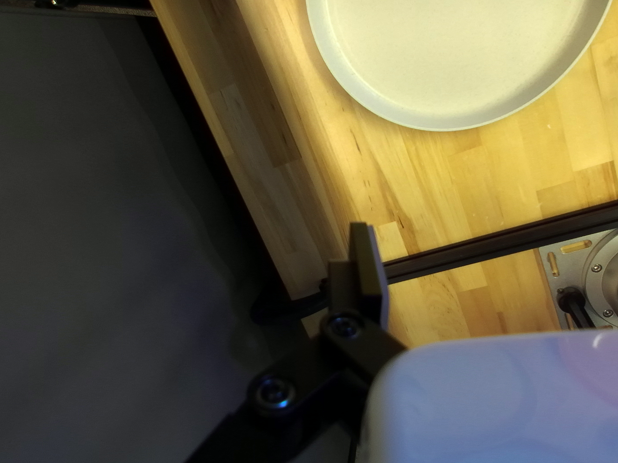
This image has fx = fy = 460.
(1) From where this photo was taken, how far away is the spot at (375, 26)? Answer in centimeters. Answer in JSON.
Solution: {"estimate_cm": 42.6}
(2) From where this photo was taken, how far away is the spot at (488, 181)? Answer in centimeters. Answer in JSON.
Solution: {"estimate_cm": 45.8}
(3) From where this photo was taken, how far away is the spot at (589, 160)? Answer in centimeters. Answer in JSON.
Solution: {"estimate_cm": 43.2}
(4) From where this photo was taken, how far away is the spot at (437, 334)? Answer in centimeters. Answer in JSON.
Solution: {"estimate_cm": 53.8}
